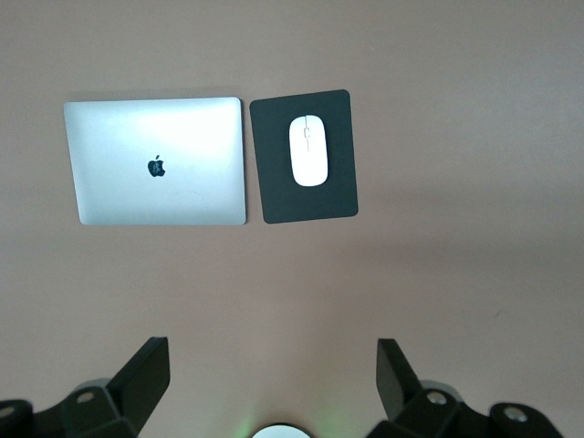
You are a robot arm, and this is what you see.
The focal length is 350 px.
Question: Distance and direction, both horizontal and vertical, from the gripper's aim to the mouse @ column 308, row 157?
A: 3.2cm to the right; 13.2cm down B: 3.2cm to the left; 13.2cm up C: 3.2cm to the right; 13.2cm up D: 3.2cm to the left; 13.2cm down
Answer: C

Question: How far does the hand have to reach forward to get level with the mouse @ column 308, row 157?
A: 78.3cm B: 263.3cm C: 42.7cm D: 143.6cm
Answer: C

